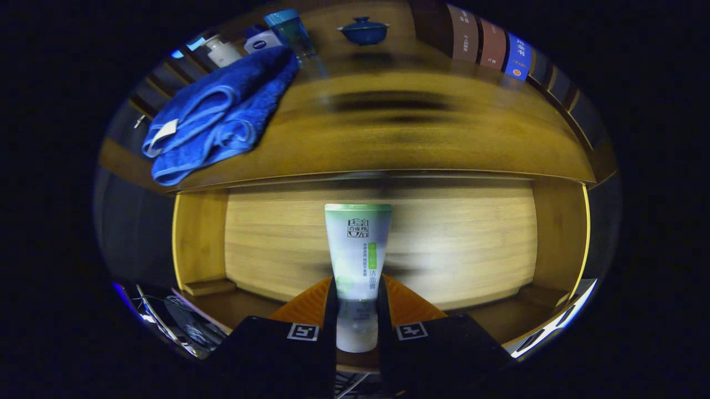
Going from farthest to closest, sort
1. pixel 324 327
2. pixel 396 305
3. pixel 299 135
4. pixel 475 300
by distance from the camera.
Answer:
pixel 475 300, pixel 299 135, pixel 396 305, pixel 324 327

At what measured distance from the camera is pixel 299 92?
0.14 metres

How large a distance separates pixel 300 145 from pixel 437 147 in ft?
0.33

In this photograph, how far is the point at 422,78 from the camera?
12.9 cm

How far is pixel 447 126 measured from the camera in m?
0.11

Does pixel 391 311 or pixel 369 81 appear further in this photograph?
pixel 369 81

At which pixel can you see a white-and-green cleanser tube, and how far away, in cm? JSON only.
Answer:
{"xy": [358, 260], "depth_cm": 11.5}

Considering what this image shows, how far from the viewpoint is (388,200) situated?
8.74 inches

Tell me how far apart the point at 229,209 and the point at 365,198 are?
0.24 meters

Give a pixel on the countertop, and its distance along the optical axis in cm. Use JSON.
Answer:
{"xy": [416, 133], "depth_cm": 11.6}

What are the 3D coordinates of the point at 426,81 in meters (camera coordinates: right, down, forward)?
(0.065, -0.140, 0.127)

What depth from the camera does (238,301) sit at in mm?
194

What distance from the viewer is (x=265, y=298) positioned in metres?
0.22

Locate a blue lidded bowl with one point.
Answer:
[363,30]

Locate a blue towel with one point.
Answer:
(216, 116)

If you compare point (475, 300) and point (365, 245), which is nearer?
point (365, 245)

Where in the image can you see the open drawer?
[459, 244]

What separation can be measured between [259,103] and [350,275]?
17.9 centimetres

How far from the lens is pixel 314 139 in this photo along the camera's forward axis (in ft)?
0.41

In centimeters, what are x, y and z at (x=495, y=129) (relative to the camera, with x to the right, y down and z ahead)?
(11.3, -7.4, 10.6)

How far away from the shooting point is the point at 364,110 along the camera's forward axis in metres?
0.13

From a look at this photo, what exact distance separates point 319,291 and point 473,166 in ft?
0.48
